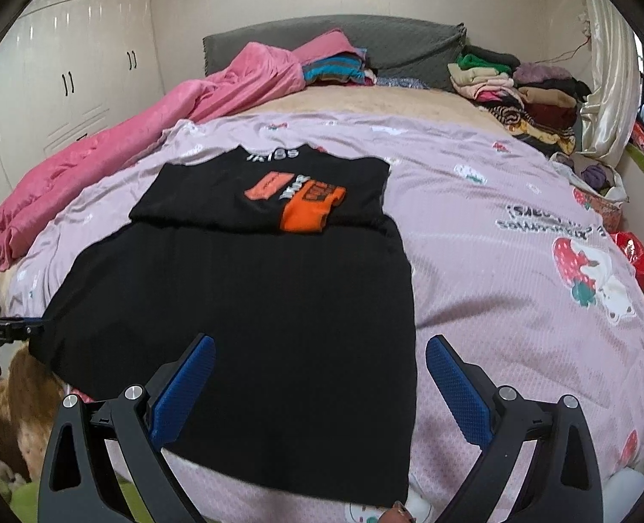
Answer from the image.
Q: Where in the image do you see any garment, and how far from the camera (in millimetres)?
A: [246, 317], 200 millimeters
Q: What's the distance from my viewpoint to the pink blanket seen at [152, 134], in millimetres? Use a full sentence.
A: The pink blanket seen at [152, 134] is at a depth of 643 millimeters.
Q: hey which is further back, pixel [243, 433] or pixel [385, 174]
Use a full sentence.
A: Of pixel [243, 433] and pixel [385, 174], the one farther from the camera is pixel [385, 174].
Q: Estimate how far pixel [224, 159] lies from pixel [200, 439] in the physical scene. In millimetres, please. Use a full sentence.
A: Pixel [200, 439] and pixel [224, 159] are 445 millimeters apart.
